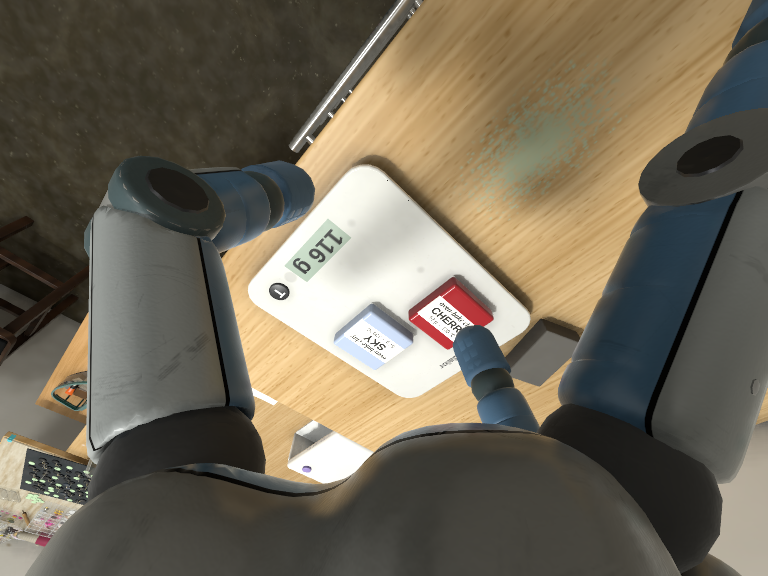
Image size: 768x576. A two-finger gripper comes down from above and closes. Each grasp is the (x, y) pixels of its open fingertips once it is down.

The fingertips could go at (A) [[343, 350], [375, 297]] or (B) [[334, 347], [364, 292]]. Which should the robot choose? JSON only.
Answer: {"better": "A", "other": "slips"}

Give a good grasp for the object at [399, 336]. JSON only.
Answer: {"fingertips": [[342, 312], [402, 354]]}

